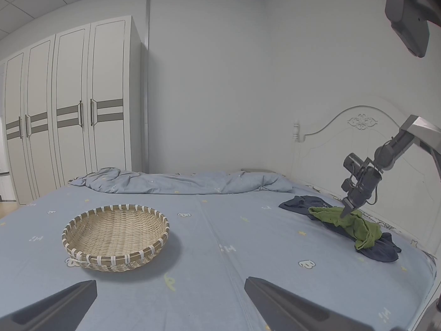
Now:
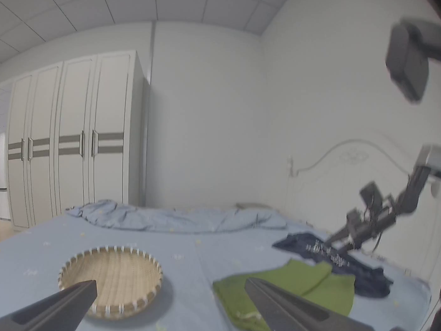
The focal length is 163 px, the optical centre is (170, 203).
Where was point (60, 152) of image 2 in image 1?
[59, 125]
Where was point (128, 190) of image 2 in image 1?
[131, 158]
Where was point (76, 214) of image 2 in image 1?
[79, 184]
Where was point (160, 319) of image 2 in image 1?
[168, 271]
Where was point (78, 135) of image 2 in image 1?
[76, 106]
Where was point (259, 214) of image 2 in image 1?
[265, 177]
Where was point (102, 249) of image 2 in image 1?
[106, 208]
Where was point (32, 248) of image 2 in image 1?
[37, 217]
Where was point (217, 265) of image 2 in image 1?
[223, 221]
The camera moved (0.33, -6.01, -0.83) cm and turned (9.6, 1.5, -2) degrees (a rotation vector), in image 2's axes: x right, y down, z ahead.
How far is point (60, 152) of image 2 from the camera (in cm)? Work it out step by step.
In image 1: (59, 125)
Lens distortion: too large to triangulate
Depth ≈ 134.8 cm
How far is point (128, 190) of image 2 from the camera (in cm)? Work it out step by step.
In image 1: (131, 158)
Lens distortion: small
With the camera's turn undone = (131, 158) rotated by (-9.6, -1.5, 2) degrees = (129, 185)
Shift in y = 185 − 190 = -5 px, too small to triangulate
Depth ≈ 142.8 cm
